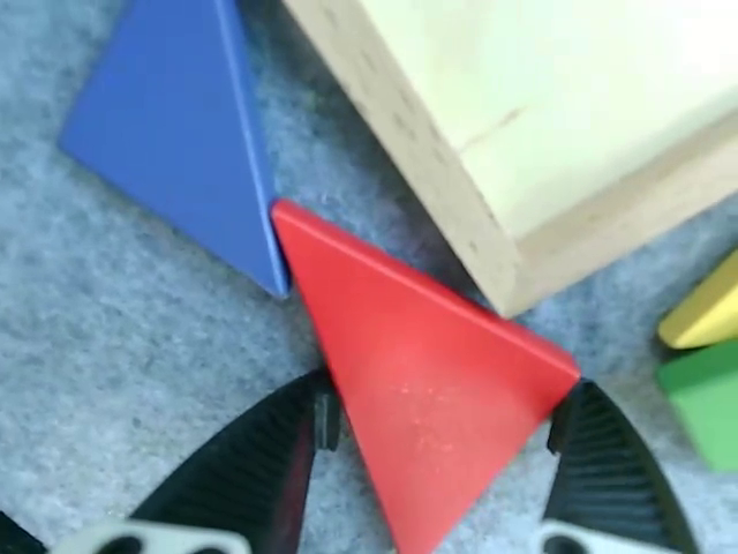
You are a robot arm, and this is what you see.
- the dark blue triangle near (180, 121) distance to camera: 8 cm
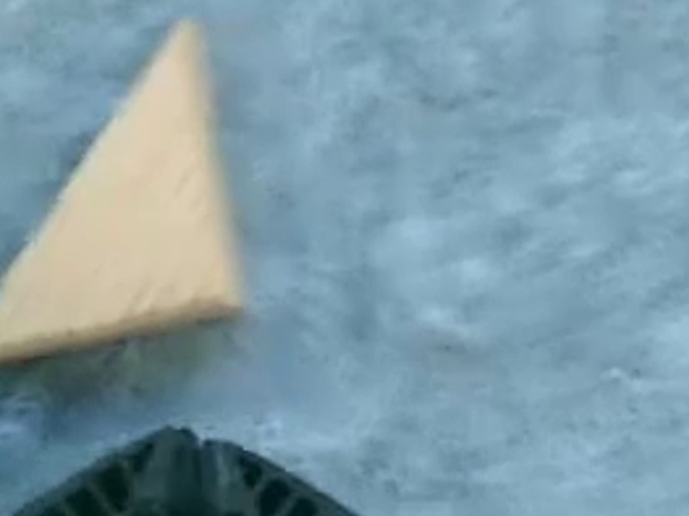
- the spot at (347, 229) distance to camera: 14 cm
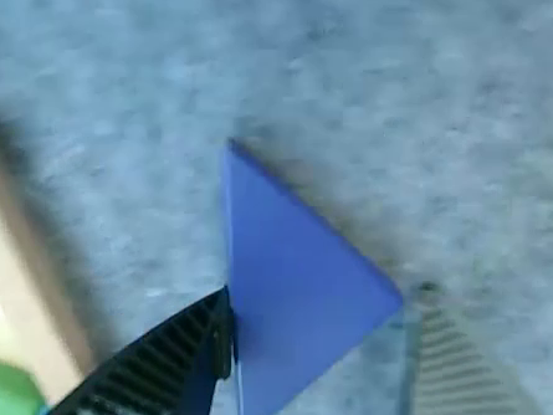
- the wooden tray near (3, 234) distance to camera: 11 cm
